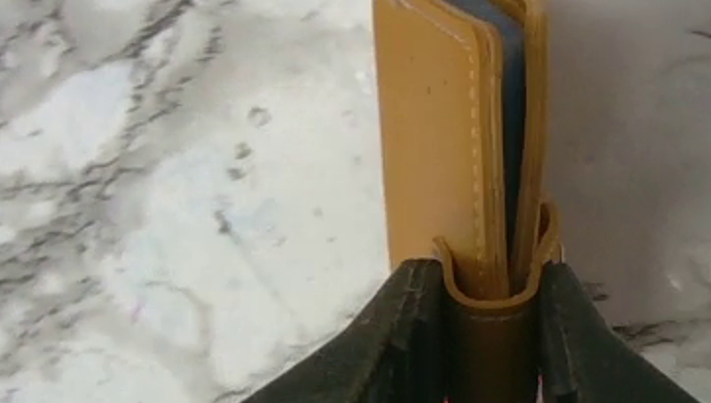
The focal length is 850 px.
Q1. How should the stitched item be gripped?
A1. Hold it gently but firmly across its closed sides so it doesn't open, slip or get creased.

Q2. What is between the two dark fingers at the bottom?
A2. It looks like a small tan leather-like card holder or wallet.

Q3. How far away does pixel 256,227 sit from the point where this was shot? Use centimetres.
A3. 24.6 cm.

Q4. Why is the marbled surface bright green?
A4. The marbled surface isn't green; it is white and grey with dark veins.

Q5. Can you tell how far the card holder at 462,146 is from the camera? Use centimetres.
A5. 13.5 cm.

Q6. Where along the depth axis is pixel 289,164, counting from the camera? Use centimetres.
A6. 23.3 cm.

